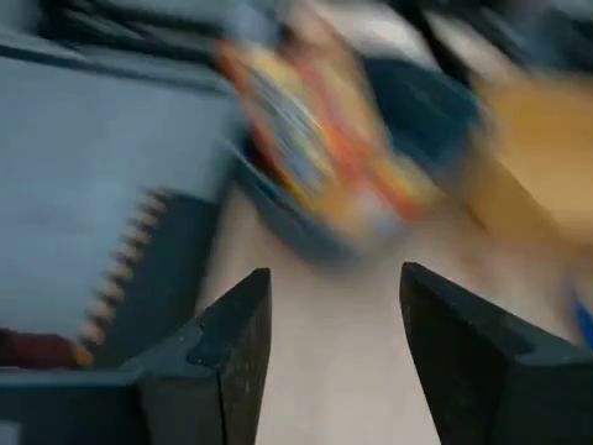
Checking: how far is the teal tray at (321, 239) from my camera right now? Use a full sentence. From the look of it, the teal tray at (321, 239) is 32.4cm from the camera.
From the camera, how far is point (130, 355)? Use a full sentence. Point (130, 355) is at a depth of 27.8cm.
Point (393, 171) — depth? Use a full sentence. The depth of point (393, 171) is 34.8cm.
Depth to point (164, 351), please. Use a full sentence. The depth of point (164, 351) is 6.3cm.
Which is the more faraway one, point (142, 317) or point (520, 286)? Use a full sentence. Checking point (142, 317) against point (520, 286), the farther from the camera turns out to be point (520, 286).
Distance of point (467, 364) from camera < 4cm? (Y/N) N
